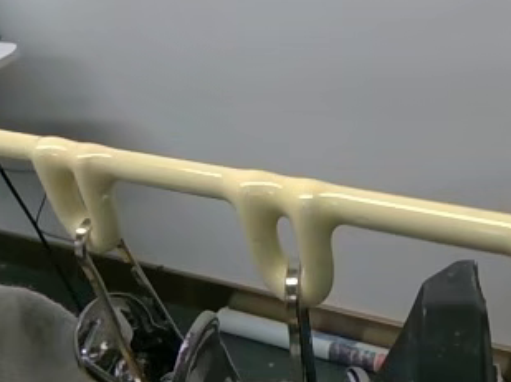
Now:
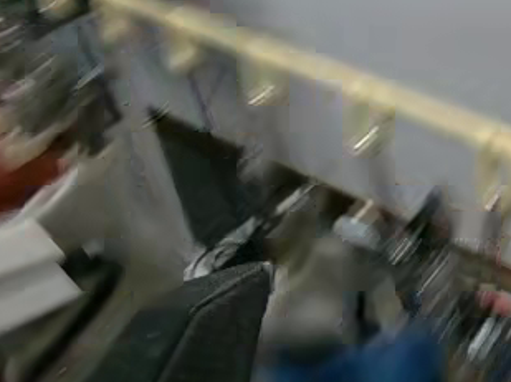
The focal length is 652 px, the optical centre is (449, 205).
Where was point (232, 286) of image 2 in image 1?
on the gripper
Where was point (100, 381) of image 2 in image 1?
on the gripper
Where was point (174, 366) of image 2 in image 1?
on the gripper
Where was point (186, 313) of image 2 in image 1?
on the gripper
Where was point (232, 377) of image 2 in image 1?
on the gripper
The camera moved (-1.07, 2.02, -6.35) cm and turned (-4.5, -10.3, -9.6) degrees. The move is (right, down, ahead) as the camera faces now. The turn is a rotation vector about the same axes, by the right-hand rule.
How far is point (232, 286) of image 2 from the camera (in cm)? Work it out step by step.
Same point in image 1: it moves with the camera, so can't triangulate
Depth by eye ≈ 9.1 cm
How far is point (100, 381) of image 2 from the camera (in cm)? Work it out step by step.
Same point in image 1: it moves with the camera, so can't triangulate
Depth by eye ≈ 6.9 cm
